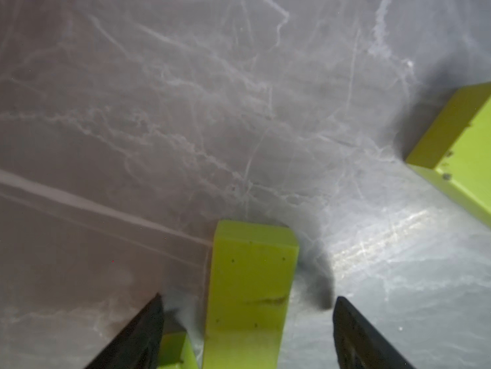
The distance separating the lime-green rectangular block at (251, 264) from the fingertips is 3cm.
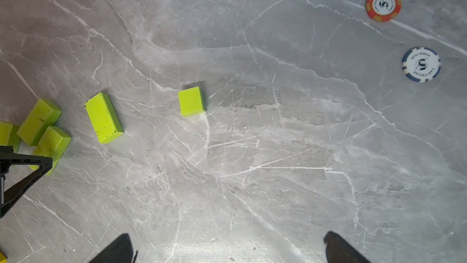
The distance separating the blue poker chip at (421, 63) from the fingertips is 30cm.
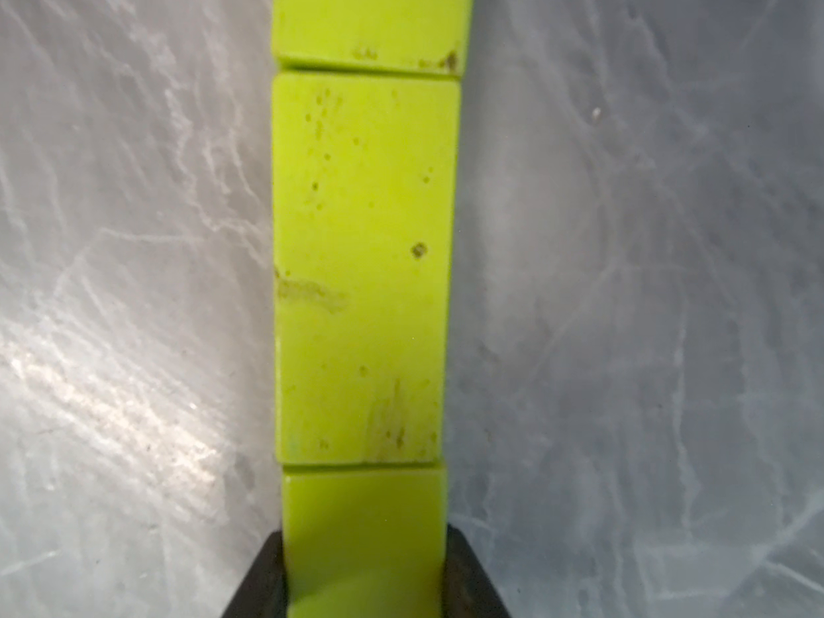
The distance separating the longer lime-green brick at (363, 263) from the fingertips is 6cm.
